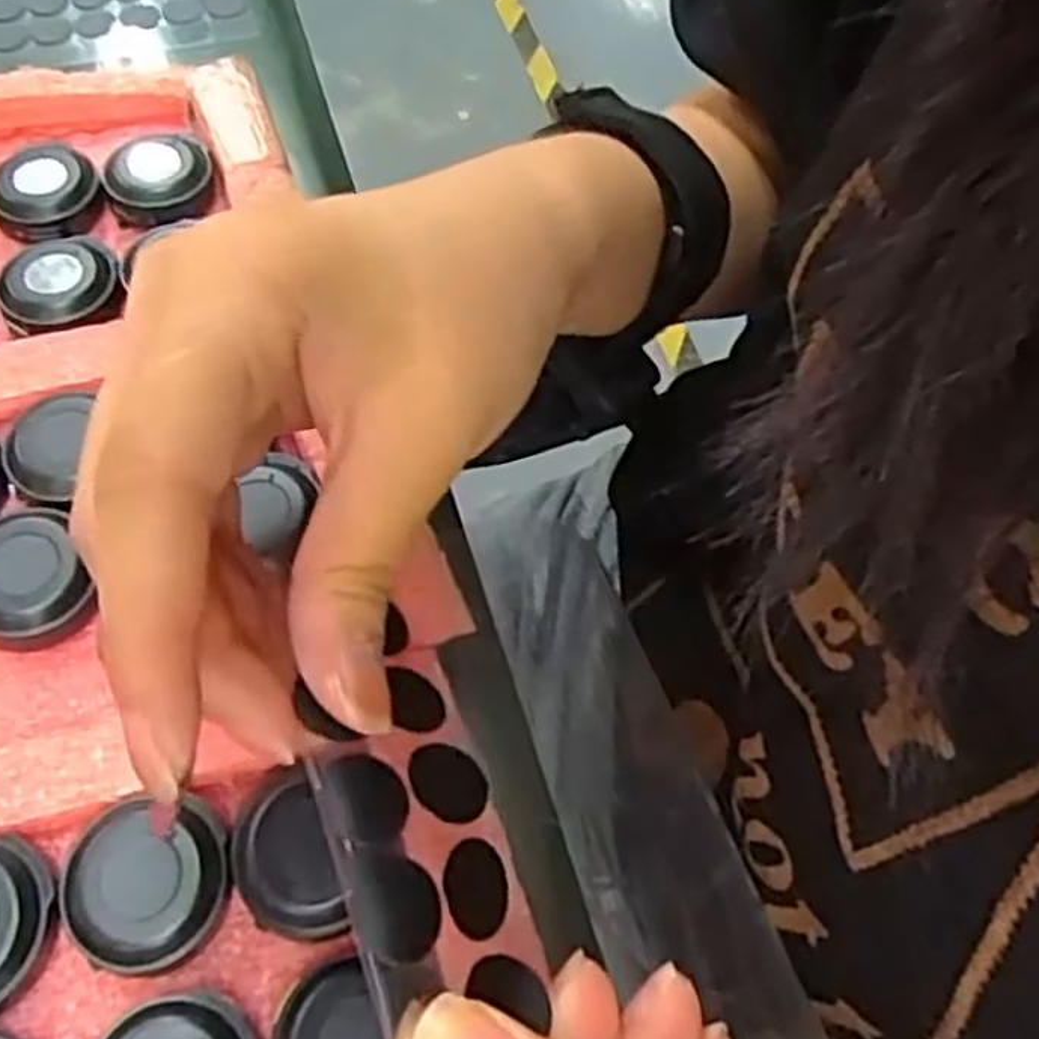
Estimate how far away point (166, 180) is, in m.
0.278
